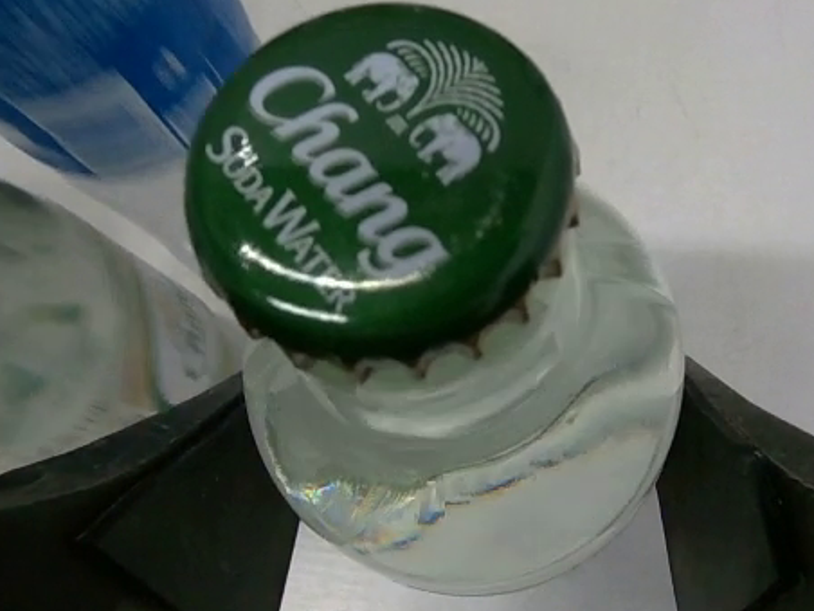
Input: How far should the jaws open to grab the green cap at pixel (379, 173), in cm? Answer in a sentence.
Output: Width-wise, the green cap at pixel (379, 173) comes in at 3.9 cm.
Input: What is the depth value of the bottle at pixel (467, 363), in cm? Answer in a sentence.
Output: The bottle at pixel (467, 363) appears at a camera distance of 7.7 cm.
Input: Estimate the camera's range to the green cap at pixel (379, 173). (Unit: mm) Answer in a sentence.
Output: Looking through the camera, the green cap at pixel (379, 173) is about 69 mm away.
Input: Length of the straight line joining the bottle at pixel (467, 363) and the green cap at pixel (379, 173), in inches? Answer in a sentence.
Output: From the bottle at pixel (467, 363) to the green cap at pixel (379, 173) it is 0.9 in.
